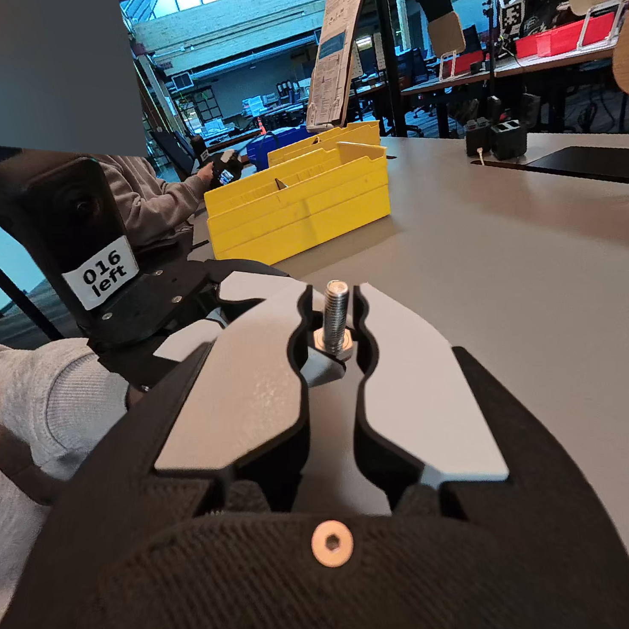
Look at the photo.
Let me know the depth of the bolt at 335,314.
Options: 294 mm | 136 mm
136 mm
Let me know the depth of the spot at pixel 285,587.
Options: 80 mm | 47 mm
47 mm
Let me know the depth of the nut at 347,343.
Options: 324 mm | 152 mm
152 mm
Let me know the depth of the spot at pixel 86,180.
Options: 286 mm | 827 mm | 486 mm | 168 mm
168 mm
Let me know the depth of the spot at pixel 220,352.
Options: 53 mm | 94 mm
94 mm
Let me know the depth of the spot at pixel 69,227.
Options: 351 mm | 725 mm | 83 mm | 170 mm
170 mm
distance from camera to the spot at pixel 64,440?
Options: 415 mm | 259 mm
259 mm
Tell me the distance from the viewpoint to the spot at pixel 611,169.
Options: 1228 mm | 874 mm | 622 mm | 442 mm
442 mm
